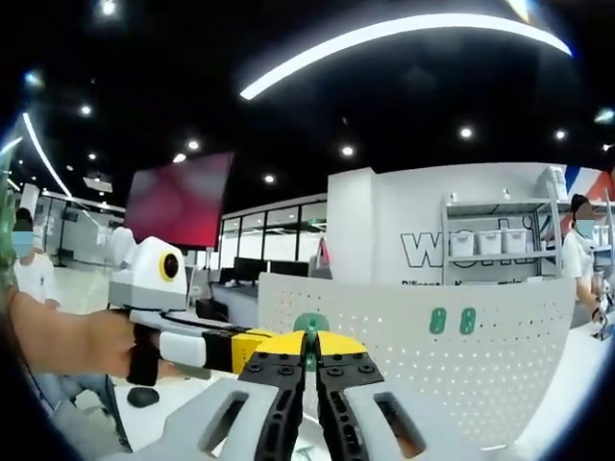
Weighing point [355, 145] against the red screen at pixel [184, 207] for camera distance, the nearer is the red screen at pixel [184, 207].
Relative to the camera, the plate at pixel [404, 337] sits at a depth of 0.29 metres.
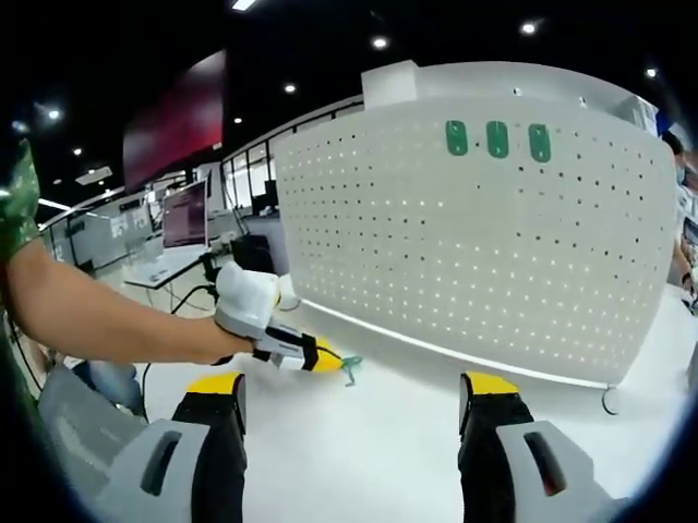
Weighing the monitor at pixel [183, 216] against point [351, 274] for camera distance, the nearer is point [351, 274].
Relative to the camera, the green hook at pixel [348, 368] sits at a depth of 0.33 metres.
